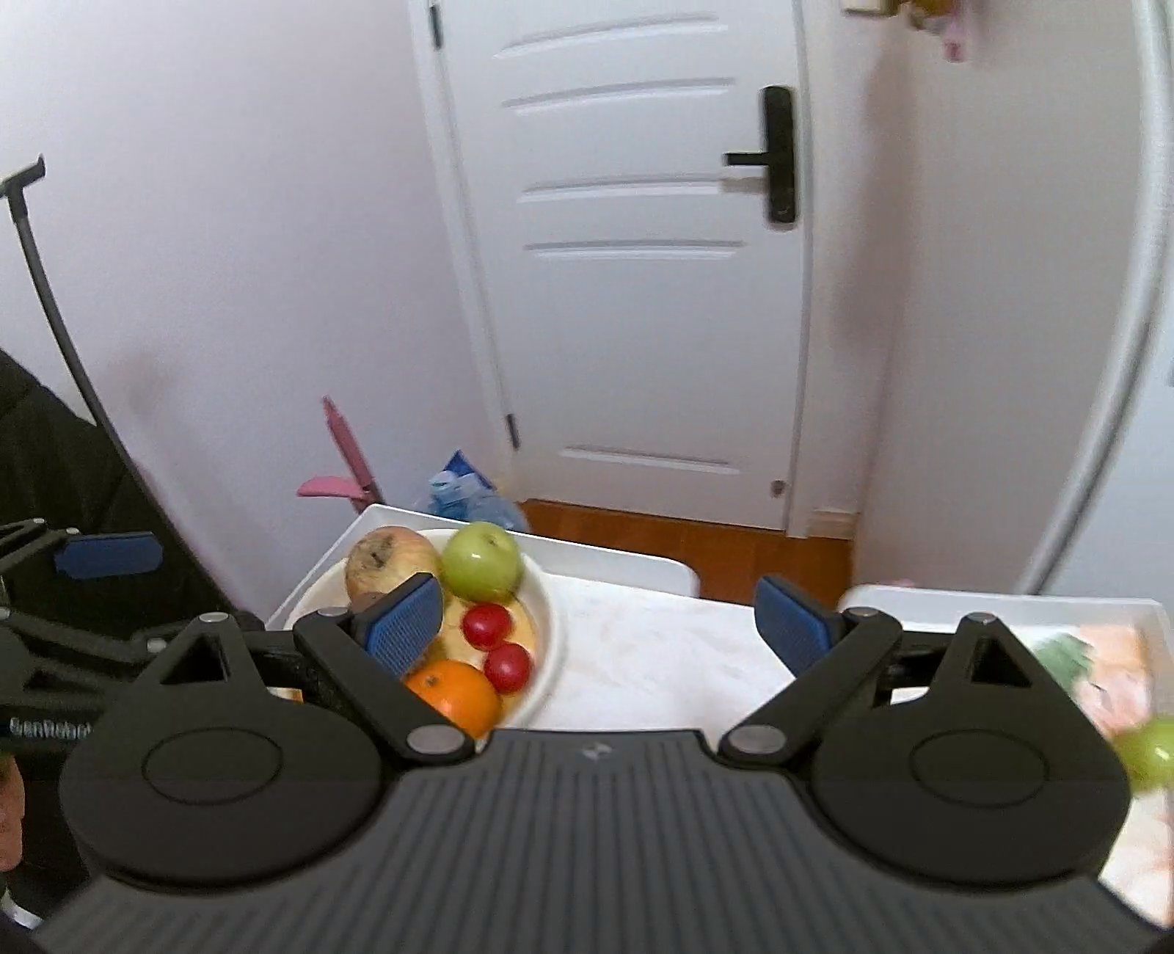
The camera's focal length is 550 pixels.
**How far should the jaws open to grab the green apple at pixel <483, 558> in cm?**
5 cm

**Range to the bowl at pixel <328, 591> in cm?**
37 cm

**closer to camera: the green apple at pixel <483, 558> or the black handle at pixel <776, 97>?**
The green apple

